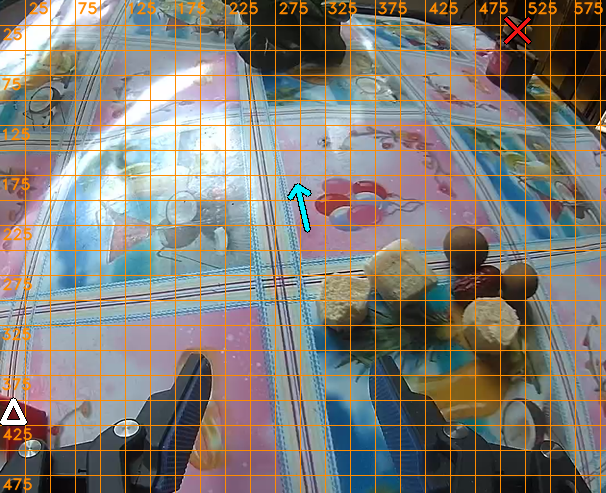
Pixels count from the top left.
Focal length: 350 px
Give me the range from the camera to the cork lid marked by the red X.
28 cm
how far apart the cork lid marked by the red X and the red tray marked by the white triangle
52 cm
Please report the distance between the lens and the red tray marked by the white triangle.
9 cm
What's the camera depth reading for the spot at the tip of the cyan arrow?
20 cm
